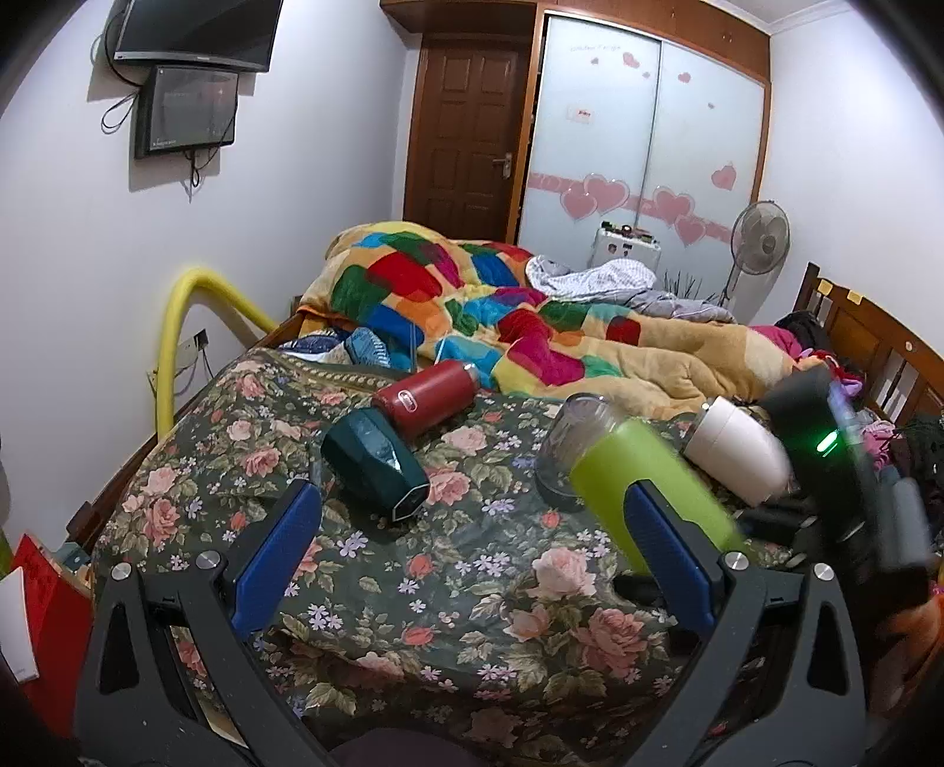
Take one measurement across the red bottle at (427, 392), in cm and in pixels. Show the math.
Physical size ≈ 5.7 cm
Edges: (416, 372), (443, 420)
Size in the image = √((443 - 416)² + (420 - 372)²) = 55 px
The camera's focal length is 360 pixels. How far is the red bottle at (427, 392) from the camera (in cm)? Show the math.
Depth = focal length × physical size / size in the image = 360 × 5.7 / 55 = 37.3 cm
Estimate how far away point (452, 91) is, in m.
2.11
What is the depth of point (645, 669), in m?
0.19
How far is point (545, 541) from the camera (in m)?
0.29
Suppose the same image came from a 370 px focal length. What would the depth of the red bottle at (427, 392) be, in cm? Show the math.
Depth = focal length × physical size / size in the image = 370 × 5.7 / 55 = 38.3 cm
